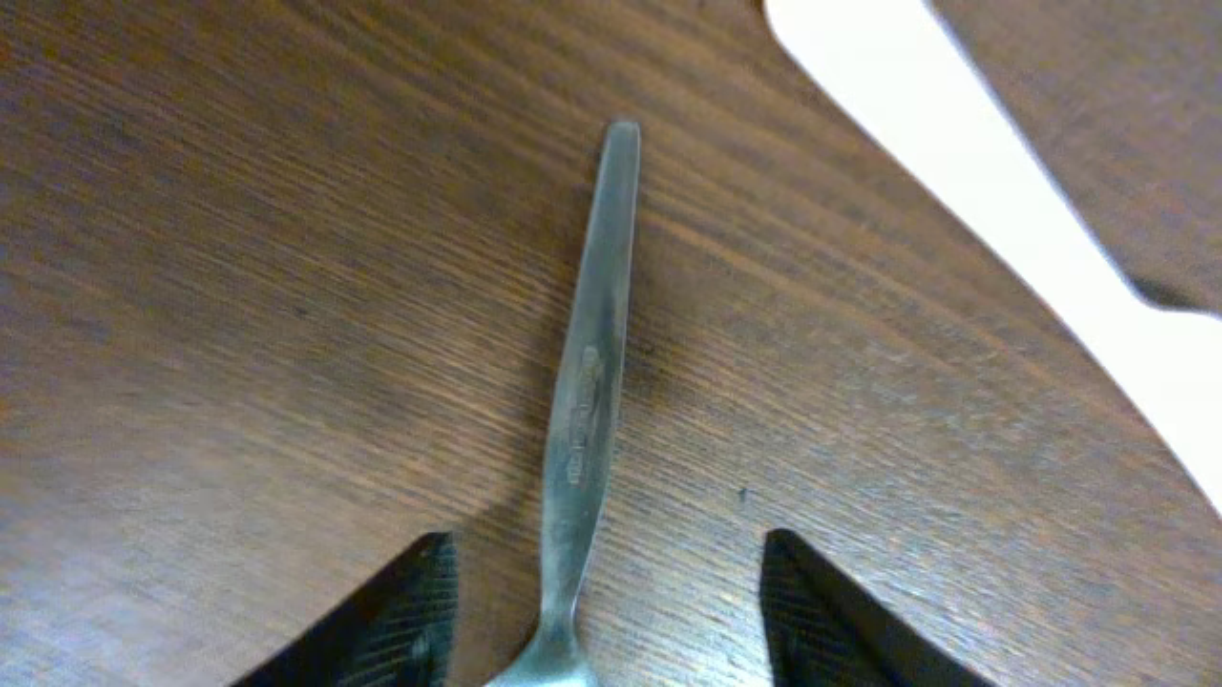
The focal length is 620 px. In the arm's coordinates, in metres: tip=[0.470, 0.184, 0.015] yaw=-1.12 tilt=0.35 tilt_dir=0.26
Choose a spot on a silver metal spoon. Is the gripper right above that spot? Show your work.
Silver metal spoon: pixel (600, 279)
Where the gripper would land: (599, 501)
Offset right in the image ≈ 0.001 m
Offset up in the image ≈ 0.043 m
Image right, in the arm's axes = (cos(yaw), sin(yaw)) = (cos(-1.12), sin(-1.12)) = (0.436, -0.900)
Image up, in the arm's axes = (-sin(yaw), cos(yaw)) = (0.900, 0.436)
Move = offset right · image right + offset up · image up = 0.001 · (0.436, -0.900) + 0.043 · (0.900, 0.436) = (0.039, 0.018) m
Target = tip + move = (0.470, 0.184) + (0.039, 0.018) = (0.509, 0.202) m
Distance to move = √(0.039² + 0.018²) = 0.043 m
Lined up (within 0.02 m)? 0.043 ≥ 0.02, so no
